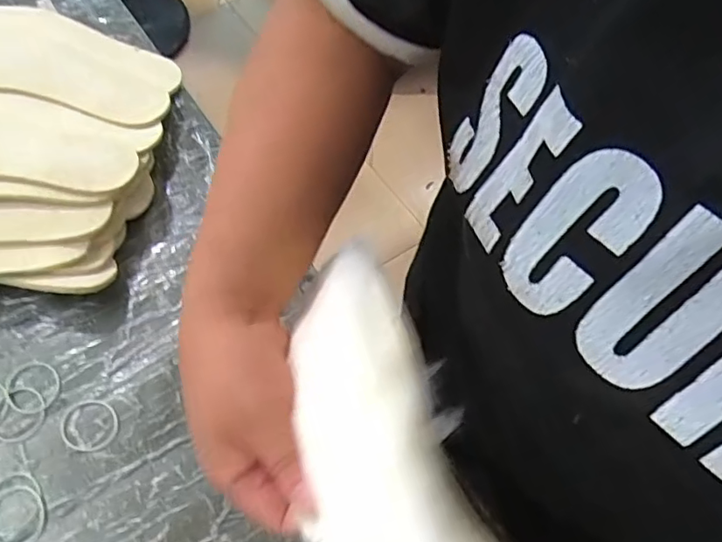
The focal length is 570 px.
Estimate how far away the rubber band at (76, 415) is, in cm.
43.6
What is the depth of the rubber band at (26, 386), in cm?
45.3
